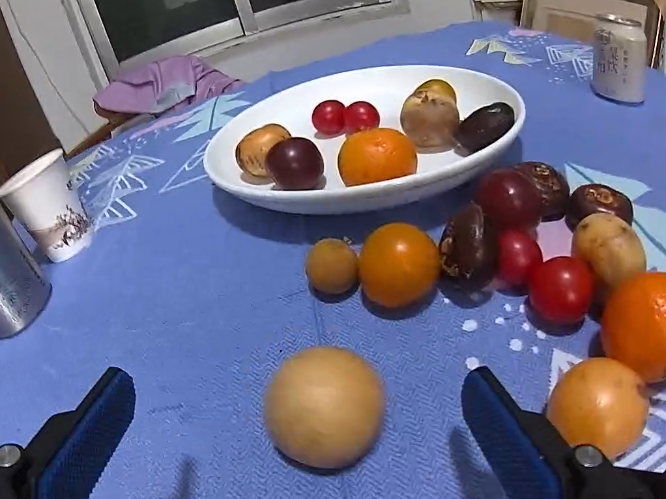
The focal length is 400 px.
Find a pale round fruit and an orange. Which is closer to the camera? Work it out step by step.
Pale round fruit: at (323, 415), depth: about 11.9 cm
Orange: at (376, 156), depth: about 21.4 cm
Compare the depths: 11.9 < 21.4
Closer to the camera: pale round fruit
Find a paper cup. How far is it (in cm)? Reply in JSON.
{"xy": [46, 206], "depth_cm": 28.7}
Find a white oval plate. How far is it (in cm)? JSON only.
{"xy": [496, 87], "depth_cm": 28.7}
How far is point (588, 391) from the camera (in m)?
0.10
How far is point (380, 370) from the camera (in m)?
0.16
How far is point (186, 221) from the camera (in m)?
0.30
